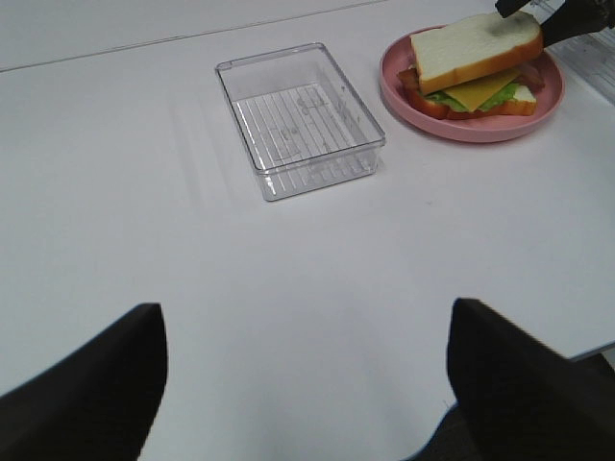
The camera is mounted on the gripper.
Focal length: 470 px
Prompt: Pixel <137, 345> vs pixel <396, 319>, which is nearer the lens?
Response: pixel <137, 345>

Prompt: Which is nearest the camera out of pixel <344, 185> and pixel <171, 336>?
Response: pixel <171, 336>

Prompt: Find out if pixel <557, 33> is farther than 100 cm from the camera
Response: no

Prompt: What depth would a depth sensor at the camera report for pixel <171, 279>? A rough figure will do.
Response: 42 cm

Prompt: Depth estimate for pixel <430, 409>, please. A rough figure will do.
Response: 34 cm

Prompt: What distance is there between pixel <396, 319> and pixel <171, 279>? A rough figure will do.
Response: 20 cm

